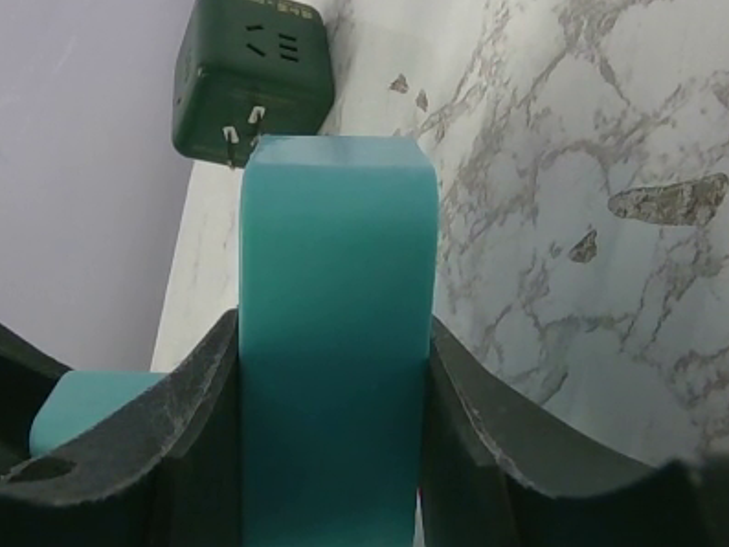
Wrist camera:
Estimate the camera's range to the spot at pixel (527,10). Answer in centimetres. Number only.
17.6
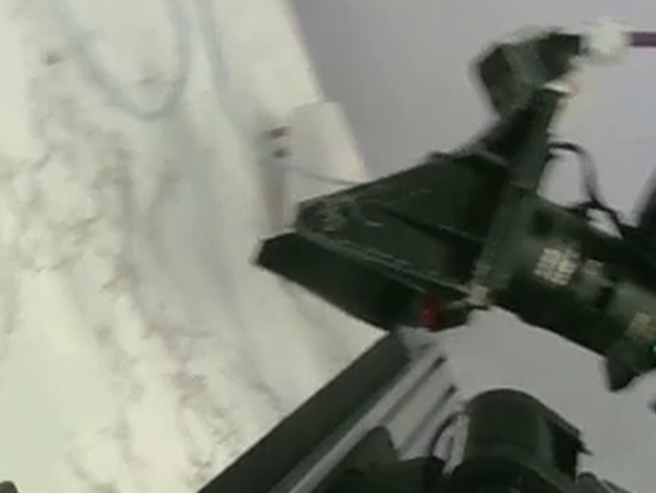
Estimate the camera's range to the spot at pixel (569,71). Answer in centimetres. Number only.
47.3
